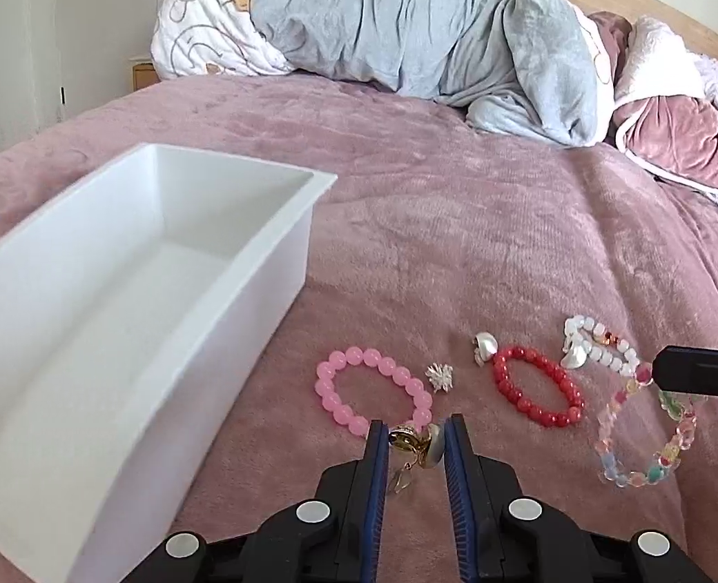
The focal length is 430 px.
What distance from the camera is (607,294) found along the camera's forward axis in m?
0.372

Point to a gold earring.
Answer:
[412, 446]

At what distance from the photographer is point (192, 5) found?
0.763 meters

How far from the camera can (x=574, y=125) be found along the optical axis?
0.709 m

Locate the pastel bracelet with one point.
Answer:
(647, 443)

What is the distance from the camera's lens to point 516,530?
6.7cm

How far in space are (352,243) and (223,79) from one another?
0.679 meters

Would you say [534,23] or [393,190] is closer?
[393,190]

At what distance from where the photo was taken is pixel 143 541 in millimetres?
151

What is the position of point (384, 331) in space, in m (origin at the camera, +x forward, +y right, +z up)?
(0.313, 0.019, -0.030)

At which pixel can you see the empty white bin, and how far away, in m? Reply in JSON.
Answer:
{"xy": [81, 360], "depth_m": 0.259}

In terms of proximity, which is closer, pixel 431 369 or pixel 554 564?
pixel 554 564

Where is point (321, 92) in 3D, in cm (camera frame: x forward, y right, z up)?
(84.6, -9.0, 43.1)

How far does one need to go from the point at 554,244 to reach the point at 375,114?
19.22 inches

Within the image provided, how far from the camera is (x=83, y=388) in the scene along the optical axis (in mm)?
243

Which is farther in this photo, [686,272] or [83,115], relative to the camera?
[83,115]

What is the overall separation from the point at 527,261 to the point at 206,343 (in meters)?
0.320

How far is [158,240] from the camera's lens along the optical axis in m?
0.366

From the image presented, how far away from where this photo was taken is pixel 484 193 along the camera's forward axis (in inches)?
20.15

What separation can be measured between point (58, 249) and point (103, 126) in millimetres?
429
